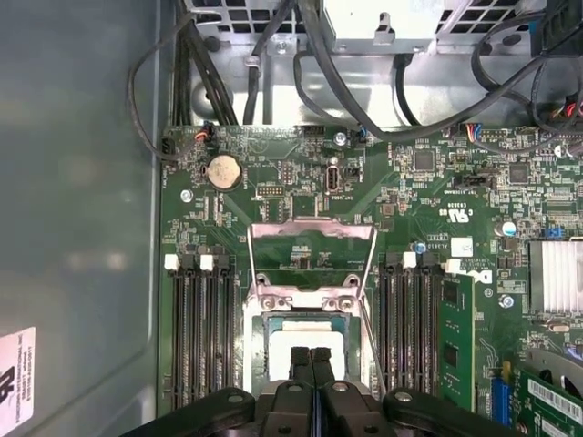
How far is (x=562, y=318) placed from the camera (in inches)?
8.45

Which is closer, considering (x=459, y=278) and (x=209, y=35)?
(x=459, y=278)

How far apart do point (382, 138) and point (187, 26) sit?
14.0 centimetres

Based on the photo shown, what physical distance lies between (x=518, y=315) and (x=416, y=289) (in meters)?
0.064

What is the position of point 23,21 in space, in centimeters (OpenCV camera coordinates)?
(-8.3, -6.3, 11.2)

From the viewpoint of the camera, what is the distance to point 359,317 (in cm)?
21.6

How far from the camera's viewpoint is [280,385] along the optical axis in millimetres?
114

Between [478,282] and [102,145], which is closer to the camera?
[102,145]

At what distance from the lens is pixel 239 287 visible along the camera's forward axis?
219 mm

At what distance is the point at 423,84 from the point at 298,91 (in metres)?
0.084

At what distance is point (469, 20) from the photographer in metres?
0.217

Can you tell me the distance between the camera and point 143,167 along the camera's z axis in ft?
0.669

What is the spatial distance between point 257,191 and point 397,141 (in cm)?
8.9

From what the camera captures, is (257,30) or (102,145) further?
(257,30)

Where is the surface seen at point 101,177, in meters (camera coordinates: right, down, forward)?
(-0.084, -0.020, 0.160)

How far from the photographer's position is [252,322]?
0.216 m

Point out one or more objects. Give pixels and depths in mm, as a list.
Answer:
- thin silvery cpu cover [311, 230]: 223 mm

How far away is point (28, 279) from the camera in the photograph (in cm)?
11.7
